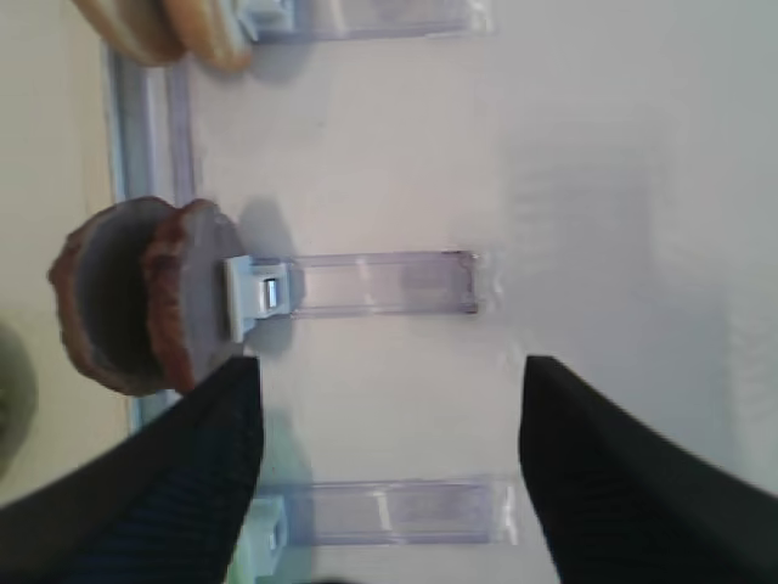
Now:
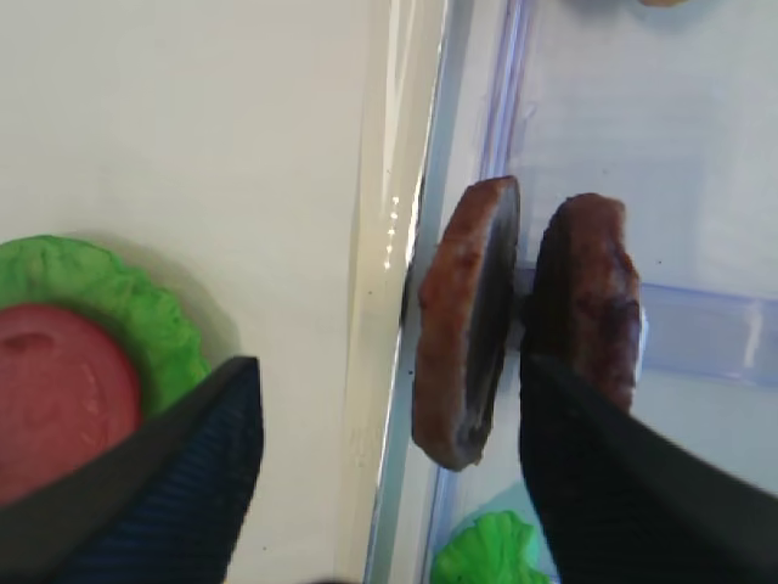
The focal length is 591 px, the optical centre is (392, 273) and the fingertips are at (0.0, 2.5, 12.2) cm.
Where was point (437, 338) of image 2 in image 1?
[60, 301]
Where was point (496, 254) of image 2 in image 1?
[125, 245]
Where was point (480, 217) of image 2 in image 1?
[91, 224]
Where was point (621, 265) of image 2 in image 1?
[170, 237]
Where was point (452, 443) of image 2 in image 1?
[93, 368]
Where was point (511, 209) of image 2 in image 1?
[142, 217]
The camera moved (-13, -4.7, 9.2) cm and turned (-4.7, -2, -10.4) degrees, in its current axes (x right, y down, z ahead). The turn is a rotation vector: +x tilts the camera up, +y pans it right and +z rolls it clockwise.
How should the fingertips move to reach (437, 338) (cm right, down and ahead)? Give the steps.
In image 1: (60, 301)
Lens distortion: small
Corrected for the turn = (60, 301) rotated by (4.7, 2, 10.4) degrees = (90, 195)
Shift in x = 90 - 437 = -347 px
Pixels from centre = 90 - 392 = -302 px
Depth = (focal length · move right - pixels from centre · move ahead) / shift = (591 · (-13) - (-302) · 9.2) / (-347) = (-7683 - (-2778.4)) / (-347) = -4904.6 / (-347) = 14.1 cm
Right of the camera = (x - centre x) · depth / focal length = (437 - 392) · 14.1 / 591 = 1.1 cm
Down from the camera = (y - centre y) · depth / focal length = (338 - 273) · 14.1 / 591 = 1.6 cm
From the fingertips = (right, down, depth) - fingertips = (1.1, 1.6, 14.1) - (0.0, 2.5, 12.2) = (1.1, -0.9, 1.9) cm
Would closing now pinch that exact spot? no
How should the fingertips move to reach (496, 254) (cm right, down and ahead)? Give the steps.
In image 1: (125, 245)
Lens distortion: small
Corrected for the turn = (125, 245) rotated by (4.7, 2, 10.4) degrees = (160, 151)
Shift in x = 160 - 496 = -336 px
Pixels from centre = 160 - 392 = -232 px
Depth = (focal length · move right - pixels from centre · move ahead) / shift = (591 · (-13) - (-232) · 9.2) / (-336) = (-7683 - (-2134.4)) / (-336) = -5548.6 / (-336) = 16.5 cm
Right of the camera = (x - centre x) · depth / focal length = (496 - 392) · 16.5 / 591 = 2.9 cm
Down from the camera = (y - centre y) · depth / focal length = (254 - 273) · 16.5 / 591 = -0.5 cm
From the fingertips = (right, down, depth) - fingertips = (2.9, -0.5, 16.5) - (0.0, 2.5, 12.2) = (2.9, -3.0, 4.3) cm
Would closing now pinch that exact spot? no
